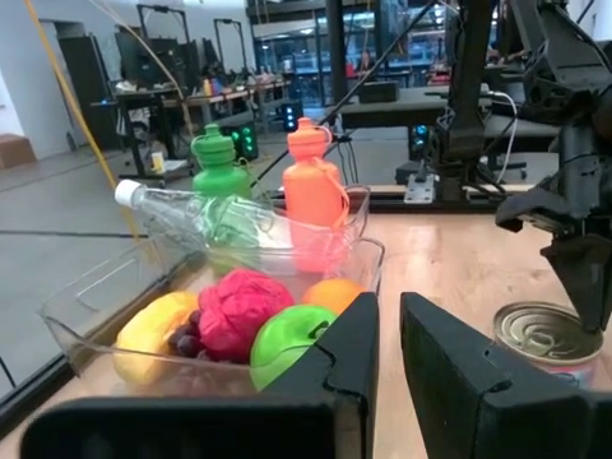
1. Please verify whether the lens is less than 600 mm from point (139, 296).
yes
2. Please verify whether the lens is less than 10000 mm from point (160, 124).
yes
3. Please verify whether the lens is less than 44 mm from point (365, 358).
no
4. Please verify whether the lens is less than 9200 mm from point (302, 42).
yes
